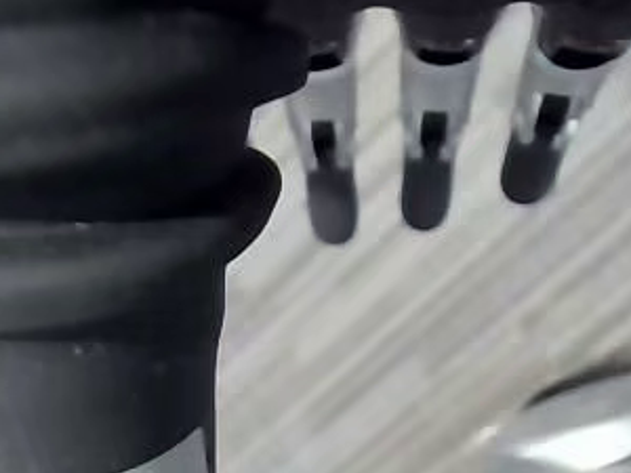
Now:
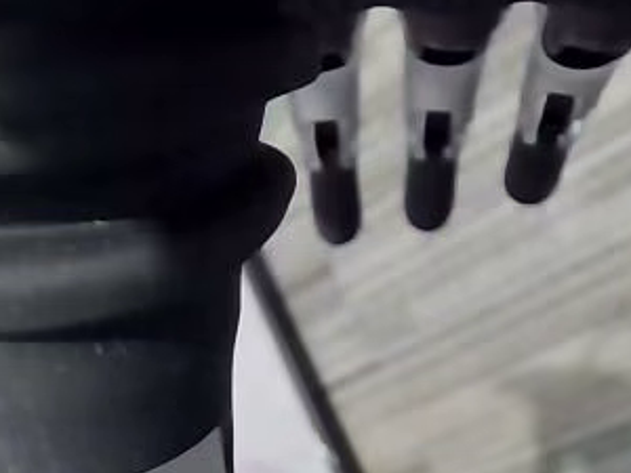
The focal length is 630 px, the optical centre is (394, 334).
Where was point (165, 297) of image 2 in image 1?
on the gripper
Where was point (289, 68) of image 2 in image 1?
on the gripper
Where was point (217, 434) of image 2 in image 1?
on the gripper
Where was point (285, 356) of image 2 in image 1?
out of view
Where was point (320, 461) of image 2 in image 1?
out of view
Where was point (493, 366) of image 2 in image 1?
out of view
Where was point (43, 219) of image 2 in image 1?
on the gripper
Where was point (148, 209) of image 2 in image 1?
on the gripper
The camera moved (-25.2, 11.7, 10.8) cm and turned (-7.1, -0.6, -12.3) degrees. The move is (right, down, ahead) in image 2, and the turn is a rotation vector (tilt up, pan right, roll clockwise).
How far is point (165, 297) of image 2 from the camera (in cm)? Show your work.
Same point in image 1: it moves with the camera, so can't triangulate
Depth by eye ≈ 5.1 cm
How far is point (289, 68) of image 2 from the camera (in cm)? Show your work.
Same point in image 1: it moves with the camera, so can't triangulate
Depth by eye ≈ 5.6 cm
